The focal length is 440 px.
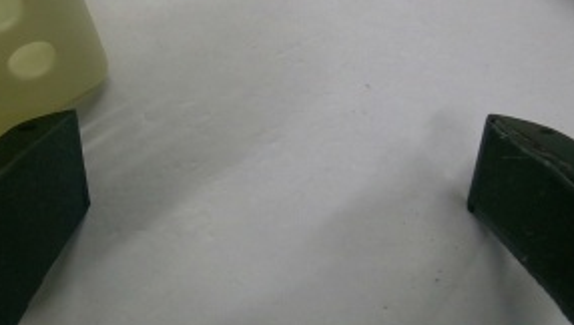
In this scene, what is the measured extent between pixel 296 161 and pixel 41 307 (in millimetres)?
64

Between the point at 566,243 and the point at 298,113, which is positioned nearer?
the point at 566,243

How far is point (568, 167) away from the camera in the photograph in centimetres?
7.0

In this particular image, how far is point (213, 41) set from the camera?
0.12 metres

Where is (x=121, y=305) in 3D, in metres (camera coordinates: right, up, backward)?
(-0.035, -0.030, -0.089)

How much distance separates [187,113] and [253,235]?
35 millimetres

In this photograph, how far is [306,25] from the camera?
121 millimetres

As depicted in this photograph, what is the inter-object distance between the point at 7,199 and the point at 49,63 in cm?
3.6

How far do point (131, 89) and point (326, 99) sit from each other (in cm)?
5.0

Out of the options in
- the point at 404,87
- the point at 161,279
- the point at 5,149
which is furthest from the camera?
the point at 404,87

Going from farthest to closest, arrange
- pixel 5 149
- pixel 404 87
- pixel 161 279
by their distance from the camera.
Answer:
pixel 404 87 → pixel 161 279 → pixel 5 149

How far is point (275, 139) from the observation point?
107mm

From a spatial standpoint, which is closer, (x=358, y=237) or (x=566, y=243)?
(x=566, y=243)

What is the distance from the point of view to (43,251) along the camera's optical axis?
0.241ft

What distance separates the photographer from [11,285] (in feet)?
0.21

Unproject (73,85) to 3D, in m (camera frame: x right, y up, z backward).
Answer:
(-0.050, 0.018, -0.097)

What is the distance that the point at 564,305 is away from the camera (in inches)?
2.81

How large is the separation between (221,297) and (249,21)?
0.241 ft

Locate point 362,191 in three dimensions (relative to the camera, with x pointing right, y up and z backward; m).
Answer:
(0.017, -0.007, -0.104)

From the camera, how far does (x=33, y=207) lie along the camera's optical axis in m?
0.07

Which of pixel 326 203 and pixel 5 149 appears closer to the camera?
pixel 5 149

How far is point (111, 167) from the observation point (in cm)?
10.0

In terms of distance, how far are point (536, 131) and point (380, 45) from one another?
2.01 inches
